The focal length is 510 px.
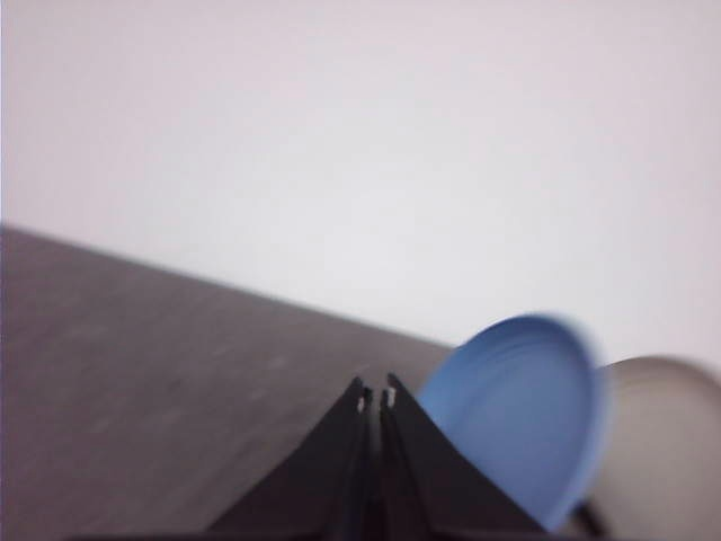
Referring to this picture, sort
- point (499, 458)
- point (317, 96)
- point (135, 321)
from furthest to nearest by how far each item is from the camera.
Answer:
point (317, 96) → point (135, 321) → point (499, 458)

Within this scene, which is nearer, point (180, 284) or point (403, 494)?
point (403, 494)

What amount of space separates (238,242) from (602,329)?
0.621 m

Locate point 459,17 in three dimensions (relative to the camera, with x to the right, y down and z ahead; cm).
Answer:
(10.7, -32.1, 65.5)

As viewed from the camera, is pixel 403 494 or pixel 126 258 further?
pixel 126 258

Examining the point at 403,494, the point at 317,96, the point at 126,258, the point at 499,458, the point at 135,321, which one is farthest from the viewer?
the point at 126,258

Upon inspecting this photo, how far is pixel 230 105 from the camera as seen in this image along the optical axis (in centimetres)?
66.6

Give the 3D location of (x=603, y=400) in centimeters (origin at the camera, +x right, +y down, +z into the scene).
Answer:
(14.2, 8.2, 32.1)

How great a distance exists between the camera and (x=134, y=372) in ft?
1.565

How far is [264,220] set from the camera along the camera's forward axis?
73.0 cm

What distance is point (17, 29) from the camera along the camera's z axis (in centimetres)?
61.0

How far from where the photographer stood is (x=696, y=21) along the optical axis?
68.4 centimetres

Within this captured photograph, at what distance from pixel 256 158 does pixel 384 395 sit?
63.1 centimetres

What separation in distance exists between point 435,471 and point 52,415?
0.406 meters

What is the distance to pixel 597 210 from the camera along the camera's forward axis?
0.788m

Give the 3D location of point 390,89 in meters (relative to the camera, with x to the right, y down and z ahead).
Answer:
(0.020, -0.238, 0.679)

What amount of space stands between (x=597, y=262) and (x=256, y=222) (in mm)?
540

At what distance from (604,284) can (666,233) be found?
0.122m

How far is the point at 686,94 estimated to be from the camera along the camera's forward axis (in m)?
0.718

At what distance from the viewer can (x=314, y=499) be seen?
0.075 m

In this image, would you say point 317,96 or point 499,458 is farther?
point 317,96

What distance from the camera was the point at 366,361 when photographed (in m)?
0.669

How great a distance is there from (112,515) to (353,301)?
1.624 feet
